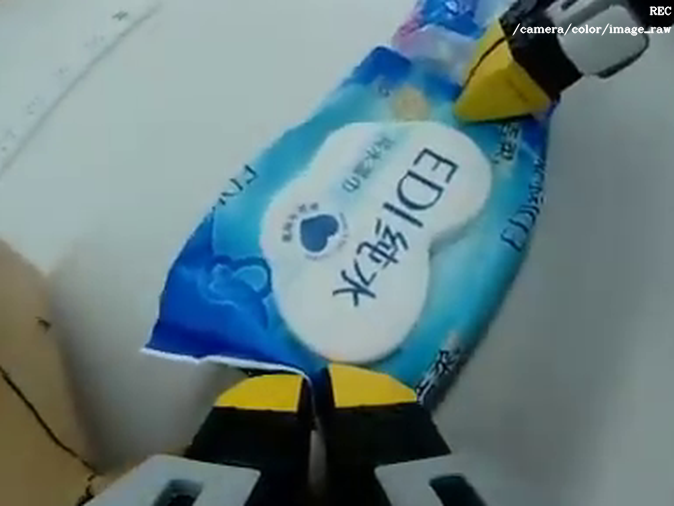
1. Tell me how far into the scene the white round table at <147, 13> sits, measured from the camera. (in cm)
26.2
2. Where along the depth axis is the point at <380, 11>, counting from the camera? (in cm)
23.6
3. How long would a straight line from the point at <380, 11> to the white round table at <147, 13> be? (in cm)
22.1
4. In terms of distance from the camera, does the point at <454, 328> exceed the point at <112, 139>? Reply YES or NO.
NO
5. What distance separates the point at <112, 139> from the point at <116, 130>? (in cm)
0.8
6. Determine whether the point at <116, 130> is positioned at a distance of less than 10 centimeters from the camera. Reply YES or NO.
NO
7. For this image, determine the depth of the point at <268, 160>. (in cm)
15.2
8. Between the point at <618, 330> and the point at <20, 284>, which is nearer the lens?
point at <20, 284>
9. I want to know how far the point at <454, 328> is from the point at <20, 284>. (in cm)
18.8
